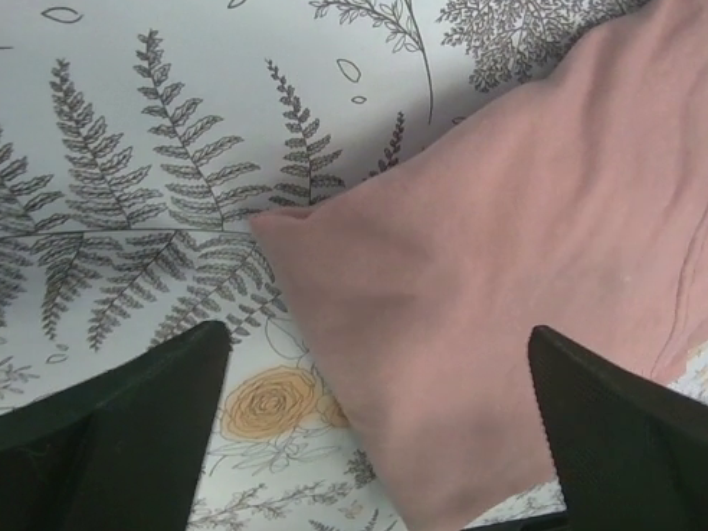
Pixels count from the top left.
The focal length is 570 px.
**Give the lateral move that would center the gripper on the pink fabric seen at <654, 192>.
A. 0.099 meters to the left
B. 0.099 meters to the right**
B. 0.099 meters to the right

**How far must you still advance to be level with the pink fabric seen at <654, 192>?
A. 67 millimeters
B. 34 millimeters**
A. 67 millimeters

